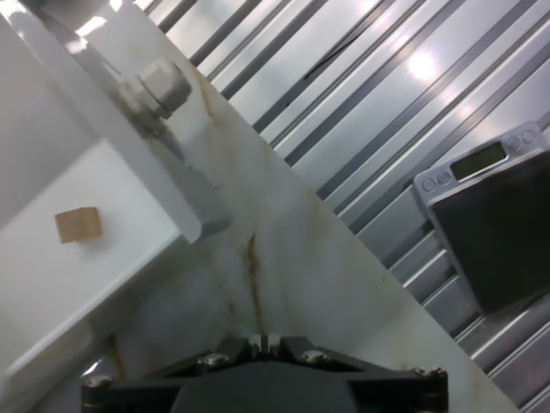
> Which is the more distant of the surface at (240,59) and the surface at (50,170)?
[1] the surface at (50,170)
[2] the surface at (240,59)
2
